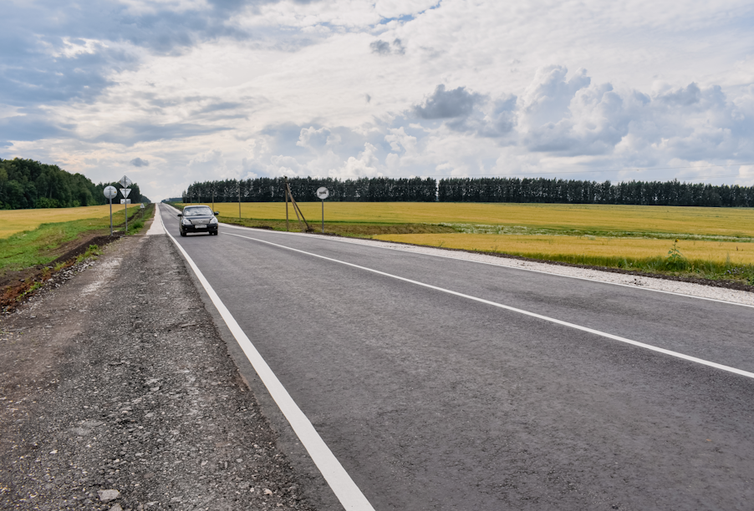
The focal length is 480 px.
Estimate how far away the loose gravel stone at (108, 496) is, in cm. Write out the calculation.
Opposite edges: (98, 496), (119, 494)
True size ≈ 11.6 cm
Size in pixels = √((119 − 98)² + (496 − 494)²) = 21 px
Distance from the camera = focal length × true size ÷ size in pixels = 480 × 11.6 ÷ 21 = 265.1 cm
